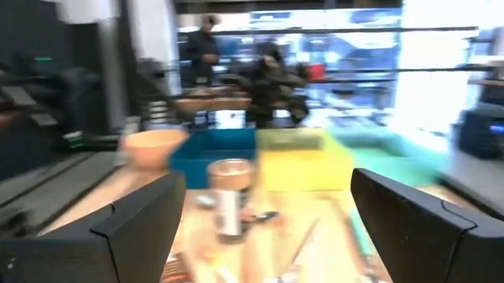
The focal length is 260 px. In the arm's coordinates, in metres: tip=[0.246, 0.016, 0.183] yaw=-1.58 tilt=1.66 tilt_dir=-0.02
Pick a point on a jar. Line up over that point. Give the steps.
Jar: pixel (229, 195)
Where the gripper would land: below the image
Error right in the image ≈ -0.046 m
Error up in the image ≈ 0.212 m
Image right, in the arm's axes = (cos(yaw), sin(yaw)) = (cos(-1.58), sin(-1.58)) = (-0.009, -1.000)
Image up, in the arm's axes = (-sin(yaw), cos(yaw)) = (1.000, -0.009)
Move = error right · image right + error up · image up = -0.046 · (-0.009, -1.000) + 0.212 · (1.000, -0.009) = (0.212, 0.044) m
Goal = tip + move = (0.246, 0.016) + (0.212, 0.044) = (0.458, 0.060) m
Length of the move = √(0.212² + 0.044²) = 0.217 m
Lined up to begin with (within 0.02 m)? 0.217 ≥ 0.02, so no
